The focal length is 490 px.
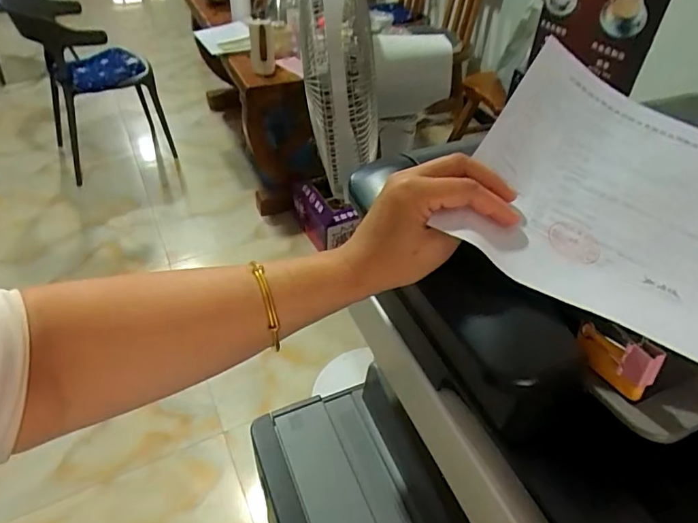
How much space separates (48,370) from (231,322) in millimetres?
101

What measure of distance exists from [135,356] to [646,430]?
304 millimetres

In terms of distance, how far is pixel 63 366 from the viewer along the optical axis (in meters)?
0.28

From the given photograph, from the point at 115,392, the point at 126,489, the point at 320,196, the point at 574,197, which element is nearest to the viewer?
the point at 115,392

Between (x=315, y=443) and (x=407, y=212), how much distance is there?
465 millimetres

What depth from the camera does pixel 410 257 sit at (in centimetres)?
33.3

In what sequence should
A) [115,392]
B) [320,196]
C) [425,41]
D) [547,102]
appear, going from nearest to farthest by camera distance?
[115,392] < [547,102] < [425,41] < [320,196]

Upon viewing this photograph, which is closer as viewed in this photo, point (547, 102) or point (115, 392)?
point (115, 392)

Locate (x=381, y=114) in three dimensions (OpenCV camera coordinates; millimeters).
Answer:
(63, -280, 923)

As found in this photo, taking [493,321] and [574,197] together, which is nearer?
[493,321]

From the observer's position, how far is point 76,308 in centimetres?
28.1

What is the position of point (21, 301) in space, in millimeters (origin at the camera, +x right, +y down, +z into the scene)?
(-181, 22, 277)

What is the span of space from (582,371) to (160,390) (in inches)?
10.41

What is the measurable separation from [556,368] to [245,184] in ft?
7.71

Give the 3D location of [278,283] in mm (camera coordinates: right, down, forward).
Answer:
(-47, 15, 333)

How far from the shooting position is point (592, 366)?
0.994ft

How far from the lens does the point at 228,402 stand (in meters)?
1.61

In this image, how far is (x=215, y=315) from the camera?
1.012 feet

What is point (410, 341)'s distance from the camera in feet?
1.52

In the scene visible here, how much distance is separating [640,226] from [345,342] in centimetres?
144.2

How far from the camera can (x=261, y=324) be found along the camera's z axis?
1.084 ft

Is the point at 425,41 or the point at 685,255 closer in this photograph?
the point at 685,255

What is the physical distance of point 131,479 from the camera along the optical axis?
4.557 feet
